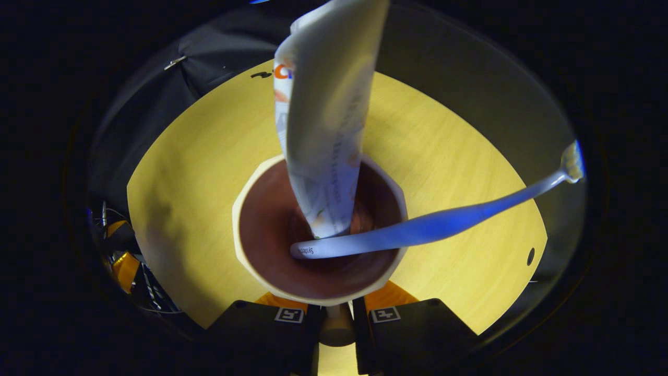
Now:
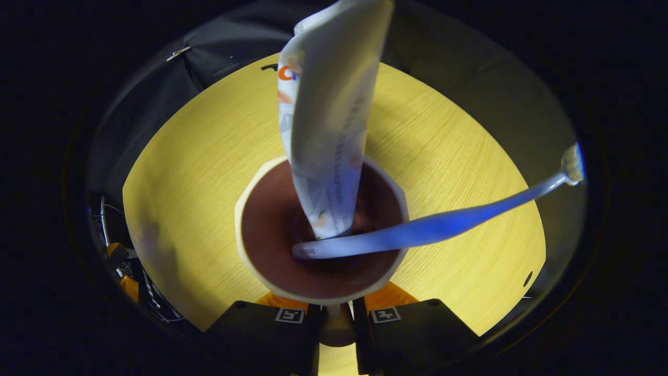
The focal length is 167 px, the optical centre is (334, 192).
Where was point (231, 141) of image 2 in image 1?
[227, 132]
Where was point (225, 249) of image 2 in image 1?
[217, 214]
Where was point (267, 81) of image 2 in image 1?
[258, 88]
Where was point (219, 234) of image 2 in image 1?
[213, 202]
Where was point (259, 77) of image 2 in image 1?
[251, 85]
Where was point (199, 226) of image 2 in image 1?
[197, 200]
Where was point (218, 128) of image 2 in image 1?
[216, 124]
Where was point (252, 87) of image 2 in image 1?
[243, 92]
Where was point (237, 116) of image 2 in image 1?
[231, 114]
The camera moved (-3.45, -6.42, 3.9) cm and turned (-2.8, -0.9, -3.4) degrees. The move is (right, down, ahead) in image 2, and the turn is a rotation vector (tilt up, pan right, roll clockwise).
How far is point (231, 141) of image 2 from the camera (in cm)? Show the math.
Match in image 1: (227, 132)
Lens distortion: too large to triangulate
Estimated depth ~ 20.7 cm
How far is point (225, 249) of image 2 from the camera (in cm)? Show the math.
Match in image 1: (217, 214)
Lens distortion: too large to triangulate
Estimated depth ~ 16.5 cm
